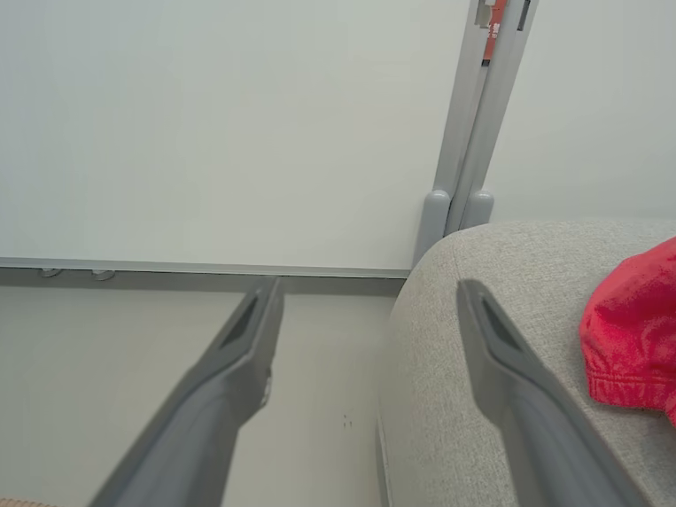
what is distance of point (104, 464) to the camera It's about 53.9cm away.
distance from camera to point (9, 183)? Close to 64.5cm.
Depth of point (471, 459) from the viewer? Somewhere near 26.1cm.
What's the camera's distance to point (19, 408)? About 59.4cm from the camera.
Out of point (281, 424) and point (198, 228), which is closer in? I'd say point (281, 424).
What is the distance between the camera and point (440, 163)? Depth: 64.7cm.
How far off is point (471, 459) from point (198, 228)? About 55.7cm, straight-line.
